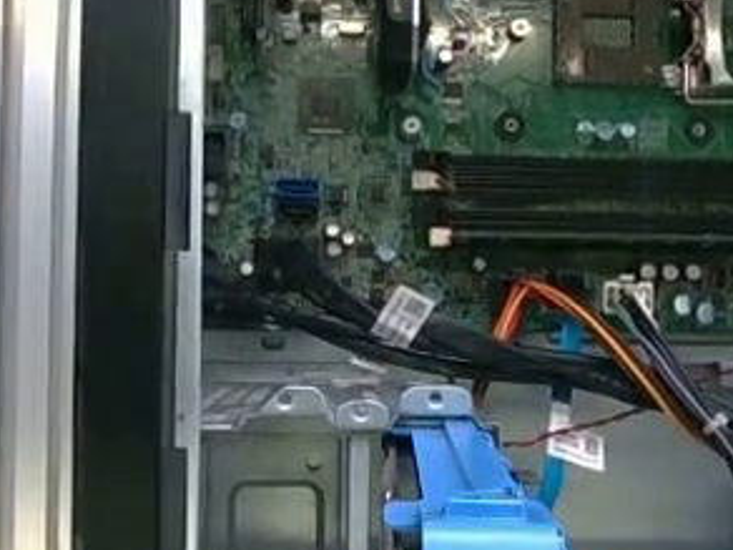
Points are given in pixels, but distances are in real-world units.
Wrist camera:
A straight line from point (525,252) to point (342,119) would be 9 cm long.
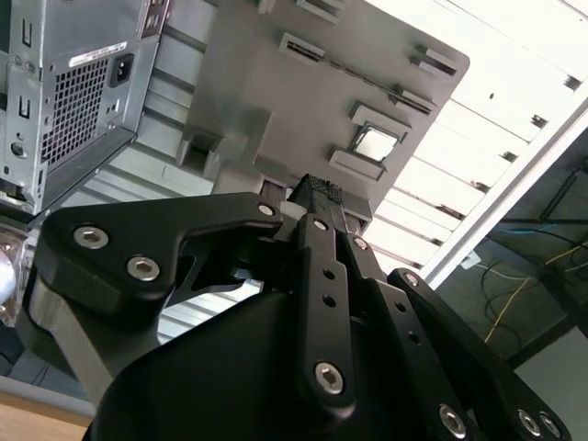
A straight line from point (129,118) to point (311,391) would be 35 cm long.
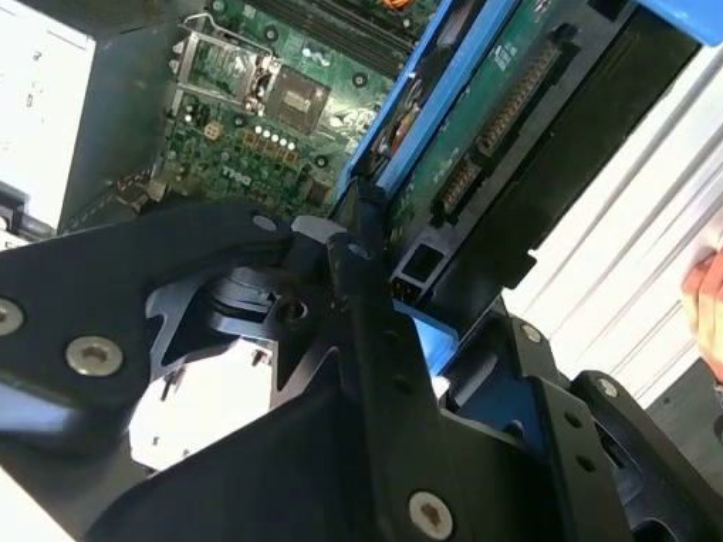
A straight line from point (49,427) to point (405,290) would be 8 cm long.
